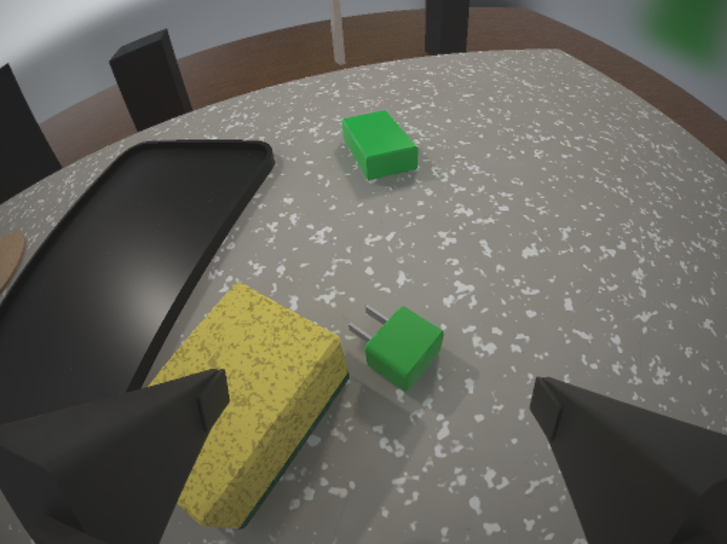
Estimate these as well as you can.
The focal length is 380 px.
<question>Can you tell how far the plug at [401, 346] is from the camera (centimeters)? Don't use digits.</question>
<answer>sixteen centimetres</answer>
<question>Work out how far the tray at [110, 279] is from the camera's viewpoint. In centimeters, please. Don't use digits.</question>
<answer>twenty-two centimetres</answer>
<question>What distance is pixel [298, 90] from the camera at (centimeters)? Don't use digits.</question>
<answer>thirty-eight centimetres</answer>
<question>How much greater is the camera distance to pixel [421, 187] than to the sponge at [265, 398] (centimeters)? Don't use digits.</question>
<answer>thirteen centimetres</answer>
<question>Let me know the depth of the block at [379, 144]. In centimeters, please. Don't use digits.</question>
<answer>twenty-six centimetres</answer>
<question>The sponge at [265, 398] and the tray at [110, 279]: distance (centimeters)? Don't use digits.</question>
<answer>seventeen centimetres</answer>
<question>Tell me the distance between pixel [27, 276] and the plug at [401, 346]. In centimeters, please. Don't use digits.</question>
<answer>thirty-two centimetres</answer>
